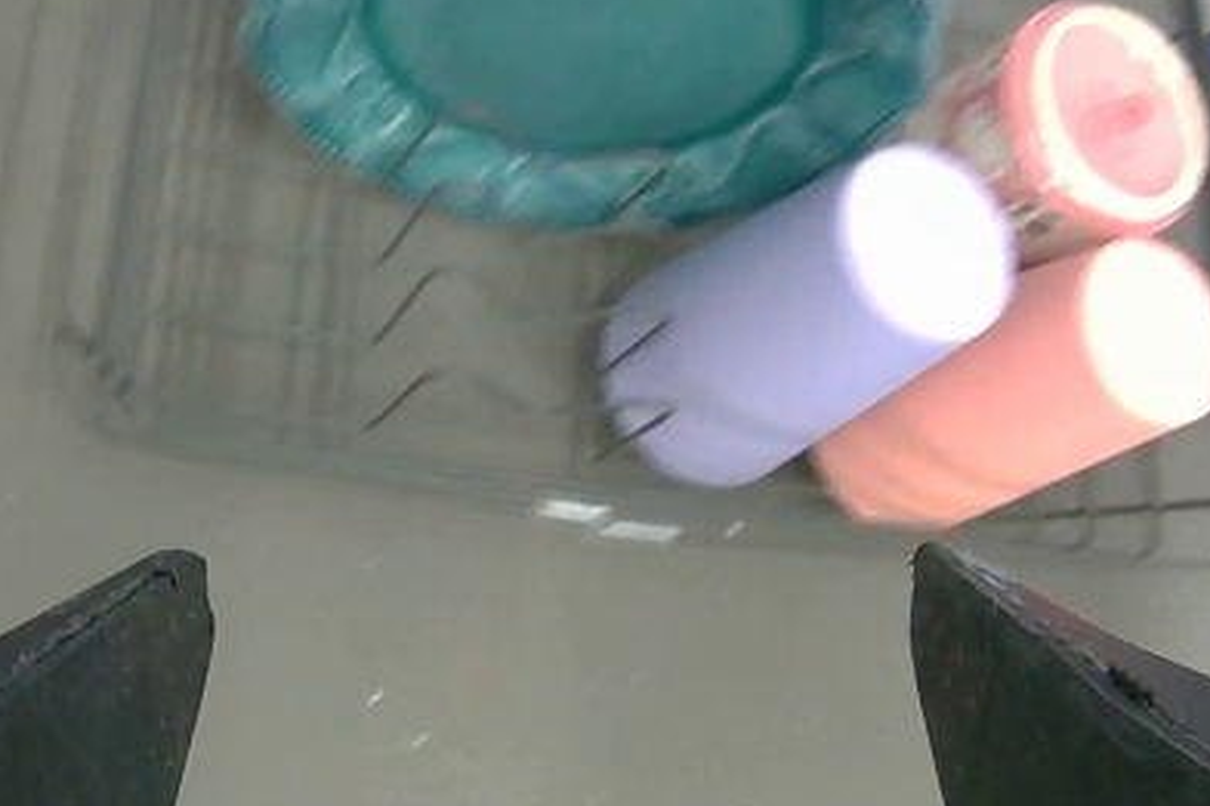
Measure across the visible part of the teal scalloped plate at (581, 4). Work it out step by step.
Physical span ≈ 19.3 cm
Edges: (248, 7), (939, 7)
Span in pixels = 939 - 248 = 691 px
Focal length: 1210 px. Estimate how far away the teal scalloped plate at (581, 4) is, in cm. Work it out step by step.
Depth = focal length × physical span / span in pixels = 1210 × 19.3 / 691 = 33.8 cm
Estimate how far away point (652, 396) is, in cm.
41.4
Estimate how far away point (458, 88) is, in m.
0.40
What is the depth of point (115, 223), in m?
0.41
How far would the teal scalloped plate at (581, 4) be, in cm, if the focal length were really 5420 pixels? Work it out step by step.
Depth = focal length × physical span / span in pixels = 5420 × 19.3 / 691 = 151.4 cm
